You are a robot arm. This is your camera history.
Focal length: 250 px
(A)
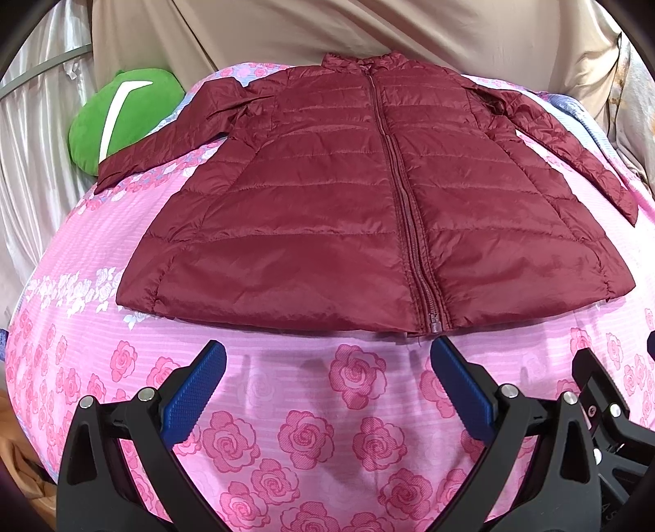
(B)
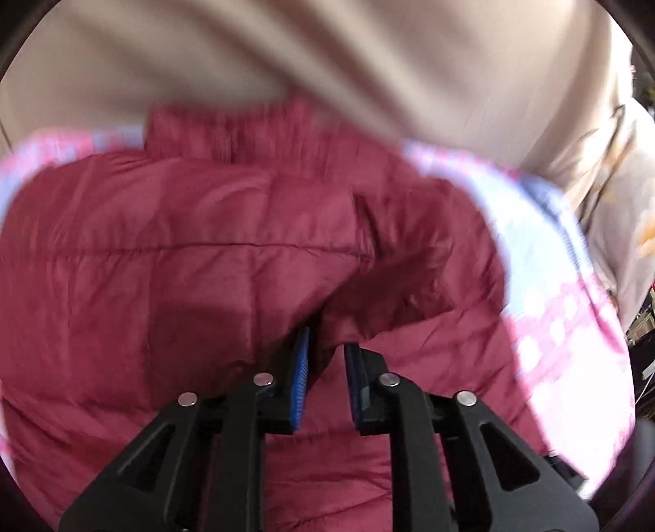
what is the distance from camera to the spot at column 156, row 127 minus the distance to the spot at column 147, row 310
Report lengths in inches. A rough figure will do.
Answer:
2 inches
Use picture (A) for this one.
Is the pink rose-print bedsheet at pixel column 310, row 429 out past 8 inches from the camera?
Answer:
no
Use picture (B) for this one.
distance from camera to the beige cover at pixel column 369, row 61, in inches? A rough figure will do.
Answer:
7 inches
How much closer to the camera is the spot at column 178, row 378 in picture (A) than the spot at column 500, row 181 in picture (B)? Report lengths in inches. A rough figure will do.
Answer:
11 inches
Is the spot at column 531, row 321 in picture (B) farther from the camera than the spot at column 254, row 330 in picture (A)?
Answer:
yes
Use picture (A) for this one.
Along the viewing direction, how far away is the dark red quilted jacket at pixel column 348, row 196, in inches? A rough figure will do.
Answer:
8 inches
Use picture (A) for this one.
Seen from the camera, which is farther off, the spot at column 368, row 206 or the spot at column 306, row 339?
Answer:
the spot at column 368, row 206
